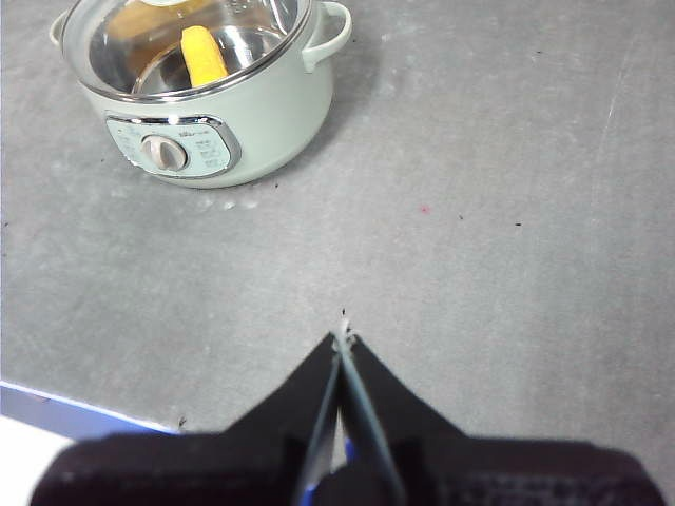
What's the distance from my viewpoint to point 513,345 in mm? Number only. 394
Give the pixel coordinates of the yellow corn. 203,55
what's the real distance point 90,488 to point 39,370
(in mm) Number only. 459
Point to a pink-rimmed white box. no pink-rimmed white box in this image
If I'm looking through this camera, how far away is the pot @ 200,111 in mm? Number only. 400
